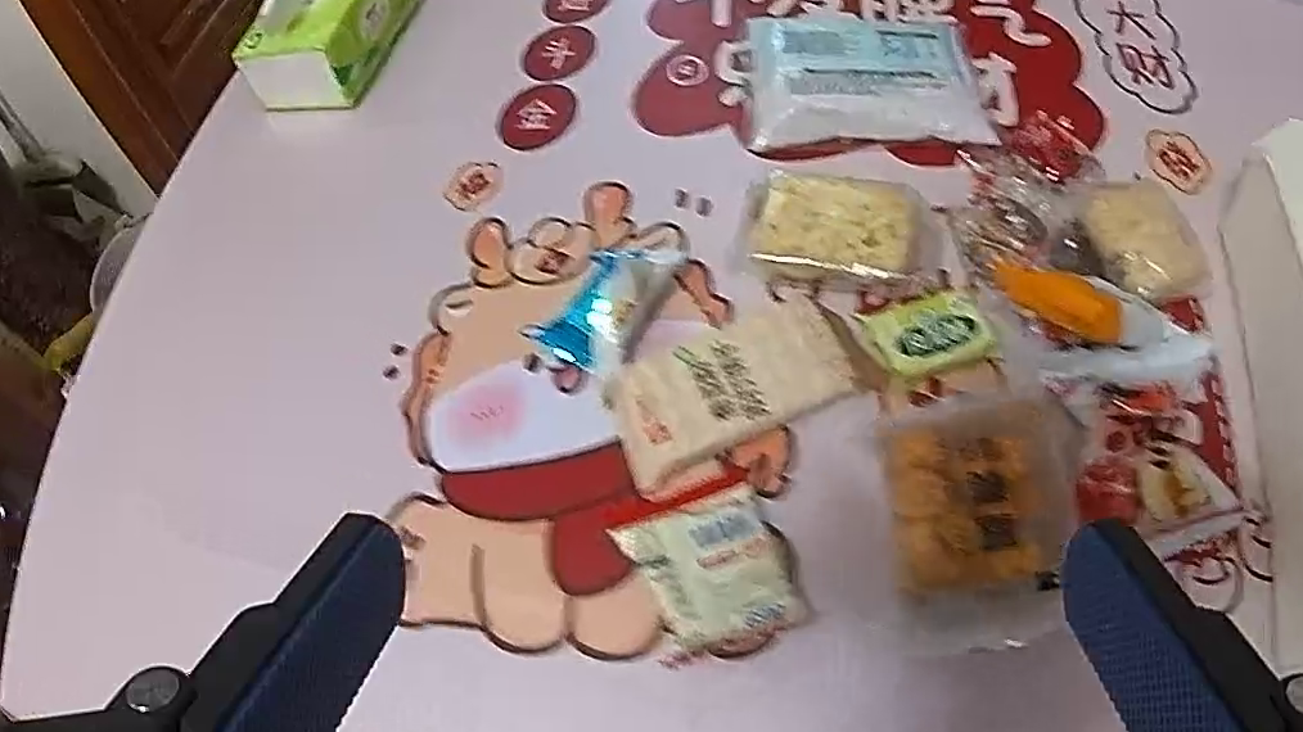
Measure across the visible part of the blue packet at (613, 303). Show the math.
Real span ≈ 4.0 cm
Opposite edges: (585, 277), (642, 331)
Apparent span = √((642 - 585)² + (331 - 277)²) = 79 px
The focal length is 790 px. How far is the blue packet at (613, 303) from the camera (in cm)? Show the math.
Distance = focal length × real span / apparent span = 790 × 4.0 / 79 = 40.0 cm
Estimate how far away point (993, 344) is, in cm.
38.5
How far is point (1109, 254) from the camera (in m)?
0.41
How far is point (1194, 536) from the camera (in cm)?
32.4
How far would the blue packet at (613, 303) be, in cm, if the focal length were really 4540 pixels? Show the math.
Distance = focal length × real span / apparent span = 4540 × 4.0 / 79 = 229.9 cm
